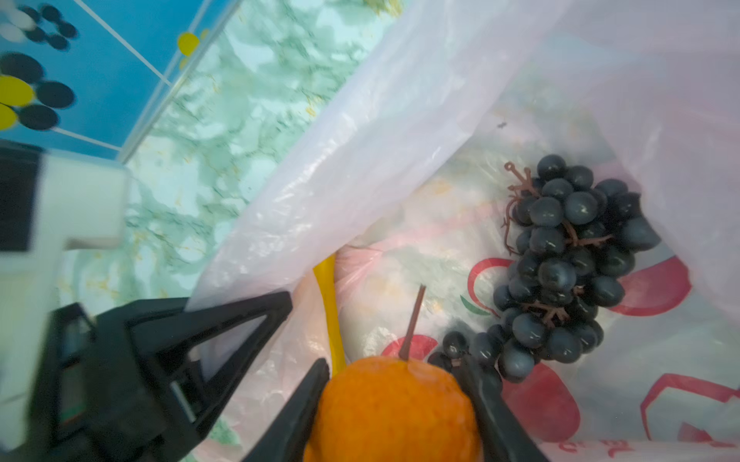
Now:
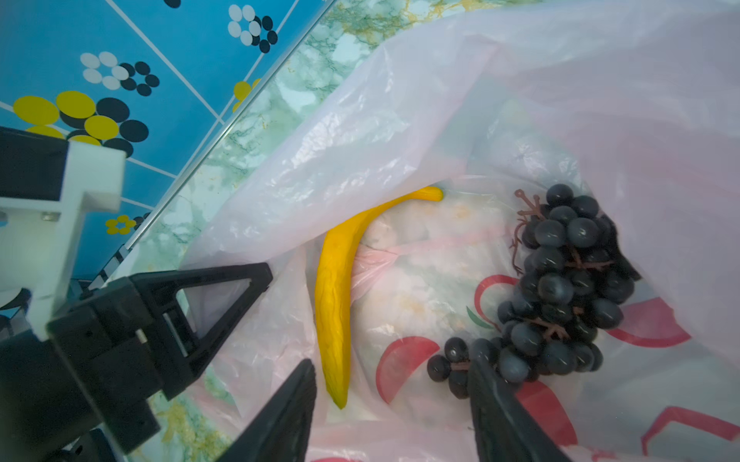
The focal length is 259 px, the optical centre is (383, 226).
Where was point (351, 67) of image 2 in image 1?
[314, 15]
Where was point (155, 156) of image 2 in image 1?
[89, 125]
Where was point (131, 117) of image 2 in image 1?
[47, 77]
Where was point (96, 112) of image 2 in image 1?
[1, 72]
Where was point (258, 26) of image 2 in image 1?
out of view
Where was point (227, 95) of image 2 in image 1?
[171, 50]
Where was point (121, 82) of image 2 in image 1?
[26, 32]
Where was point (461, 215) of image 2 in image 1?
[439, 191]
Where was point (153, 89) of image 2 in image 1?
[70, 41]
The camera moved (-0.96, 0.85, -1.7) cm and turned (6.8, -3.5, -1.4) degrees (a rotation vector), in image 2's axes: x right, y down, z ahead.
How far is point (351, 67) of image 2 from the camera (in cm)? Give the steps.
Match in image 1: (314, 15)
Lens distortion: small, but non-square pixels can throw off triangulation
Depth ≈ 32.3 cm
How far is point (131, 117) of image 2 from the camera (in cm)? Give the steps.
Match in image 1: (47, 77)
Lens distortion: small, but non-square pixels can throw off triangulation
Depth ≈ 32.6 cm
